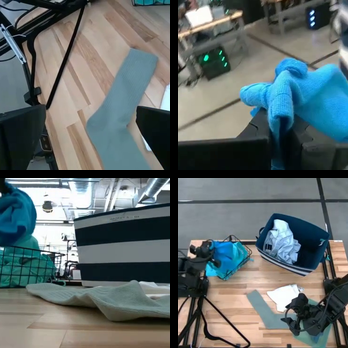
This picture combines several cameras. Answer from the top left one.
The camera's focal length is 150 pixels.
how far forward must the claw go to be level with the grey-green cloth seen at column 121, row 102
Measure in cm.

25.6

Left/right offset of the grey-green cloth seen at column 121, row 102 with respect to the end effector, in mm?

right 101

